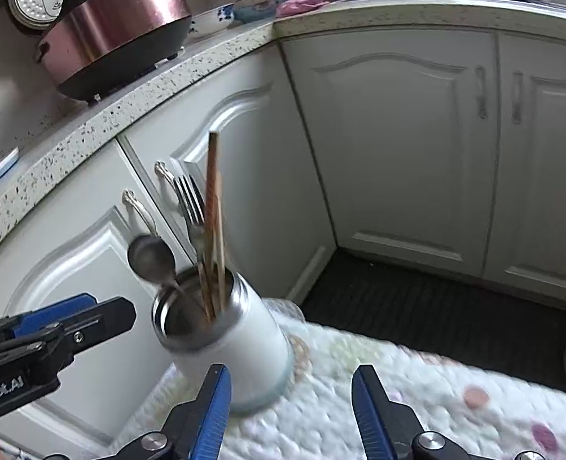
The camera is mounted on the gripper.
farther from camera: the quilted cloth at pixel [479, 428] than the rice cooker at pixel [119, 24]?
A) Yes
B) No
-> B
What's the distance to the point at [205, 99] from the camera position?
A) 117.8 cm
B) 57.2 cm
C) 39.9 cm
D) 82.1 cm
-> B
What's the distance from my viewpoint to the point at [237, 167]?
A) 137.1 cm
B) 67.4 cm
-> B
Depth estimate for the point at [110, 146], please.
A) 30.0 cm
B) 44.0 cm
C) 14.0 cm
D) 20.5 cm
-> B
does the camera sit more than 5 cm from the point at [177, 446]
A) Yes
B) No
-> A
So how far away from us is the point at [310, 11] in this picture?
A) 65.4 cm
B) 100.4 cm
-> A
